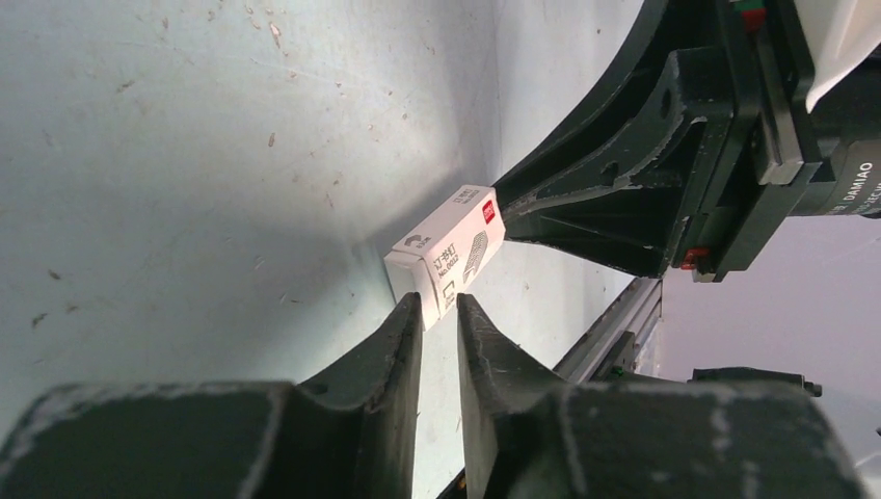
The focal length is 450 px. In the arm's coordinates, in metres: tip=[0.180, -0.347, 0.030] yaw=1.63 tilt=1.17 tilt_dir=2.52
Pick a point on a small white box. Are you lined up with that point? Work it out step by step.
Small white box: pixel (435, 260)
Going straight down, the gripper lands at: (382, 297)
Gap right in the image ≈ 0.008 m
Gap up in the image ≈ 0.014 m
Image right, in the arm's axes = (cos(yaw), sin(yaw)) = (cos(1.63), sin(1.63)) = (-0.059, 0.998)
Image up, in the arm's axes = (-sin(yaw), cos(yaw)) = (-0.998, -0.059)
Move = gap right × image right + gap up × image up = 0.008 × (-0.059, 0.998) + 0.014 × (-0.998, -0.059) = (-0.014, 0.007) m
New position = tip + move = (0.180, -0.347) + (-0.014, 0.007) = (0.166, -0.340) m
Length of the move = √((-0.014)² + 0.007²) = 0.016 m
Lined up (within 0.02 m)? 0.016 < 0.02, so yes
